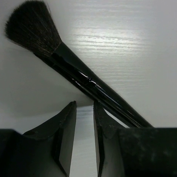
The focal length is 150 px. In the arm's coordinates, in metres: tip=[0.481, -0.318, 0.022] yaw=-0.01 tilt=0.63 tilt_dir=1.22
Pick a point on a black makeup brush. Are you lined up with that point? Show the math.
Black makeup brush: pixel (78, 72)
Going straight down, the gripper lands at: (83, 102)
Offset right in the picture ≈ -0.005 m
Offset up in the picture ≈ 0.033 m
Picture right, in the arm's axes = (cos(yaw), sin(yaw)) = (cos(-0.01), sin(-0.01)) = (1.000, -0.010)
Picture up, in the arm's axes = (-sin(yaw), cos(yaw)) = (0.010, 1.000)
Move = offset right × picture right + offset up × picture up = -0.005 × (1.000, -0.010) + 0.033 × (0.010, 1.000) = (-0.005, 0.033) m
New position = tip + move = (0.481, -0.318) + (-0.005, 0.033) = (0.476, -0.285) m
Distance to move = √((-0.005)² + 0.033²) = 0.033 m
Lined up (within 0.02 m)? 0.033 ≥ 0.02, so no
